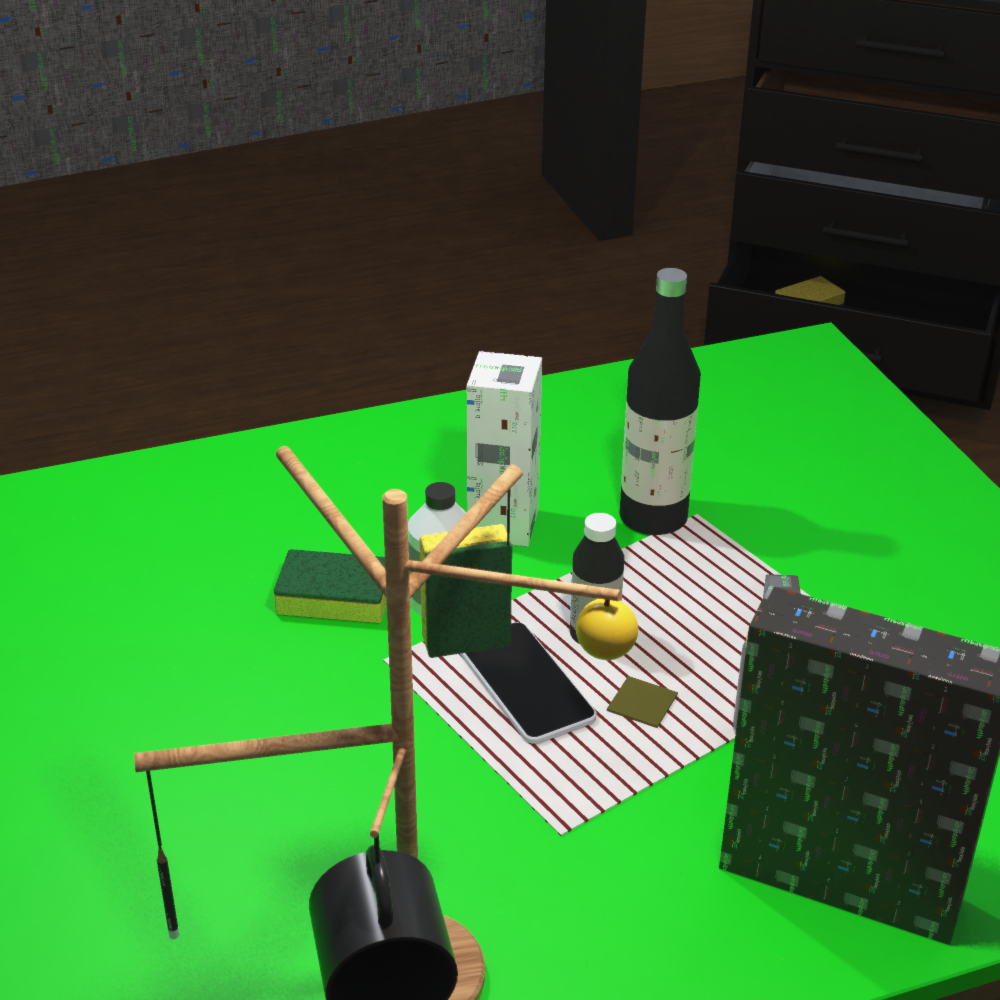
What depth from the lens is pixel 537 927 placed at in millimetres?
1416

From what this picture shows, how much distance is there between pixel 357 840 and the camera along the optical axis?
1493 millimetres

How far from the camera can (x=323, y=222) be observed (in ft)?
12.62

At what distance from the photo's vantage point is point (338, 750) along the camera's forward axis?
1.58 meters

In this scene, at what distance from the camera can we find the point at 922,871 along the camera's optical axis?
1.37 meters

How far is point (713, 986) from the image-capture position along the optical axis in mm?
1369

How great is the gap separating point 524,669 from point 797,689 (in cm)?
39.9

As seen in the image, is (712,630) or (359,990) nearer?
(359,990)

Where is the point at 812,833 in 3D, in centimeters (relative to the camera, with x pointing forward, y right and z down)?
(139.9, 25.9, 27.6)

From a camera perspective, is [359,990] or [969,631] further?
[969,631]

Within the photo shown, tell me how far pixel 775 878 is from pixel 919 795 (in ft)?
0.58

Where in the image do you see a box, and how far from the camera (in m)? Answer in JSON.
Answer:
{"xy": [862, 761], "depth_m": 1.333}

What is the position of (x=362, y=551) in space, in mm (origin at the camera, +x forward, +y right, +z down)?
(1168, -95, 36)

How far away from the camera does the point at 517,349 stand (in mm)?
3403

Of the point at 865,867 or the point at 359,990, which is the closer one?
the point at 359,990

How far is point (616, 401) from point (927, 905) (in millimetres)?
847

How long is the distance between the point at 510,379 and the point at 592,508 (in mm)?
227

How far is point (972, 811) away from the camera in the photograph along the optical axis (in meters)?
1.31

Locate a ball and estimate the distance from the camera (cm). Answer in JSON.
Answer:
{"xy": [607, 629], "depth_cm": 106.0}
